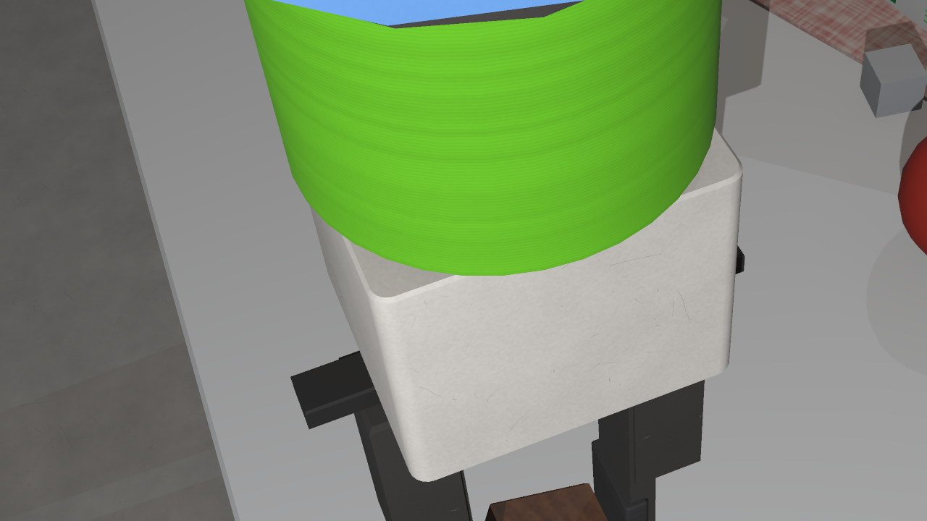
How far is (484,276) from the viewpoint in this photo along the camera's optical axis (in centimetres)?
23.9

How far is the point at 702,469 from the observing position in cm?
55.0

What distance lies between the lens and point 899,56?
2.108 ft

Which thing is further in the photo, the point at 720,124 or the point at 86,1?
the point at 86,1

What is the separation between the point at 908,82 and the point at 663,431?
353 mm

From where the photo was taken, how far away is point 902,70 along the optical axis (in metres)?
0.637

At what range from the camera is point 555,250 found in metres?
0.229

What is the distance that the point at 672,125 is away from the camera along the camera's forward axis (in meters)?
0.223

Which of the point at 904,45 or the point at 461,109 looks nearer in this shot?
the point at 461,109

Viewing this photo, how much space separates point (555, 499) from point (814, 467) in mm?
195

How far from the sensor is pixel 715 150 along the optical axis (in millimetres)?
248

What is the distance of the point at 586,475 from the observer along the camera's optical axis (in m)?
0.554

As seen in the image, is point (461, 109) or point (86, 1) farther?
point (86, 1)

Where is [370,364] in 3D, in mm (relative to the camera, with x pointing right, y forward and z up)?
(-18, 282, -20)

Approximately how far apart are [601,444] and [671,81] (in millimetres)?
165

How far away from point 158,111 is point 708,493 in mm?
320

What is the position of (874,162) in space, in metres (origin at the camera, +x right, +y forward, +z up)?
(0.175, 0.636, 0.042)
